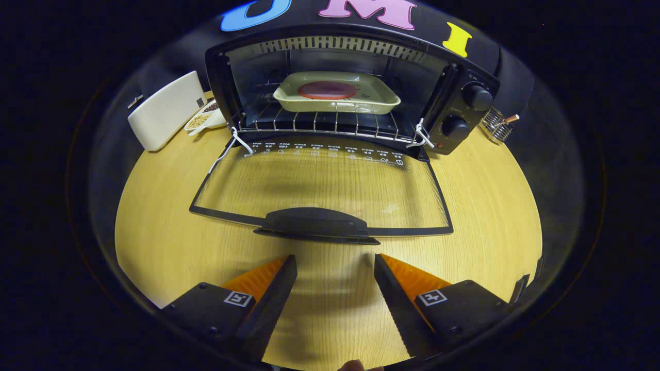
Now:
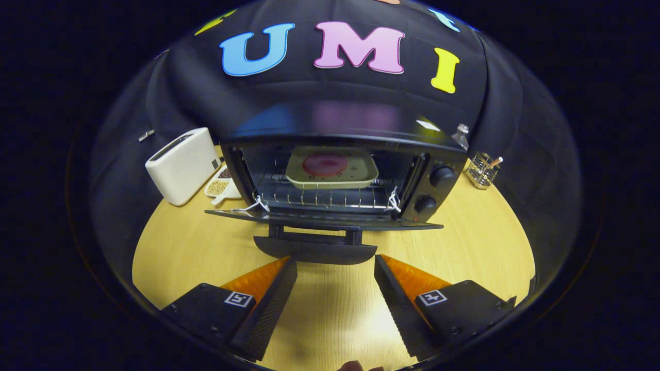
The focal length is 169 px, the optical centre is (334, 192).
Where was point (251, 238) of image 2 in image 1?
[230, 174]
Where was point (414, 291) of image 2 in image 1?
on the gripper
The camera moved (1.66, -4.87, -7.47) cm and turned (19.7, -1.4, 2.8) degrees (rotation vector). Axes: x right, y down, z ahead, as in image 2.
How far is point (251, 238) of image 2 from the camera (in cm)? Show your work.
In image 1: (230, 174)
Lens distortion: too large to triangulate
Depth by eye ≈ 26.9 cm
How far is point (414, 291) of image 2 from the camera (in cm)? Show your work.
In image 1: it moves with the camera, so can't triangulate
Depth by eye ≈ 7.9 cm
